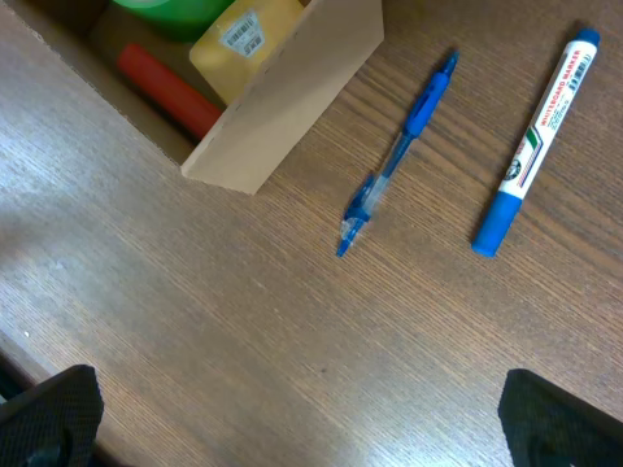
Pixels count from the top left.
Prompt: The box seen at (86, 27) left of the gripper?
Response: yes

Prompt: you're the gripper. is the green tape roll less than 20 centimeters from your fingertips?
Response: no

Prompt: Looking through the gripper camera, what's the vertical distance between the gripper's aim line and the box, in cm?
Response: up by 8.1 centimeters

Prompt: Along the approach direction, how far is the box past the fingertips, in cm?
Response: 28.1 centimeters

